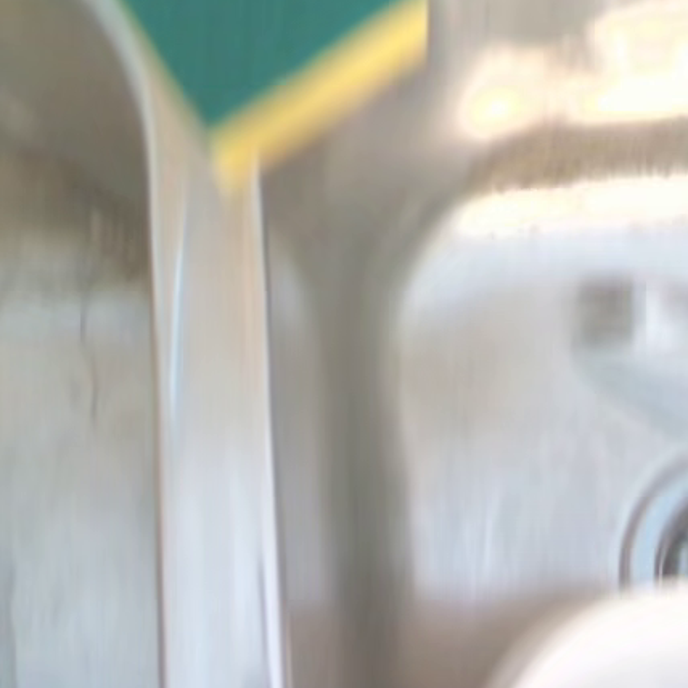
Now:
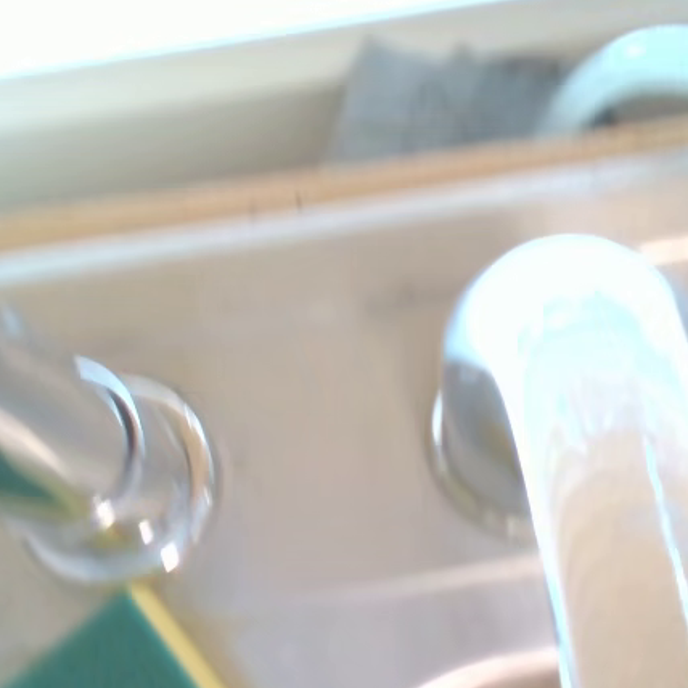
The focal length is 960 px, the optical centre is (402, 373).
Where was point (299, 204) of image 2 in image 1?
out of view
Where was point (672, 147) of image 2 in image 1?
out of view
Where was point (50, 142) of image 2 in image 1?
out of view
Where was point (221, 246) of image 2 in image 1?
out of view
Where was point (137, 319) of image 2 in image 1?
out of view
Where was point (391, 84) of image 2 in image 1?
out of view
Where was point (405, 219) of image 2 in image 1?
out of view
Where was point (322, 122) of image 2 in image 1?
out of view
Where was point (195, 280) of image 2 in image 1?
out of view
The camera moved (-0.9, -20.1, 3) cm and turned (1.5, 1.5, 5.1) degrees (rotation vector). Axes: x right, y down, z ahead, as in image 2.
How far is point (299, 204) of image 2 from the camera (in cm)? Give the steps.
In image 1: out of view, so can't triangulate
Depth ~ 27.4 cm
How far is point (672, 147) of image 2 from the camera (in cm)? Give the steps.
In image 1: out of view, so can't triangulate
Depth ~ 27.7 cm
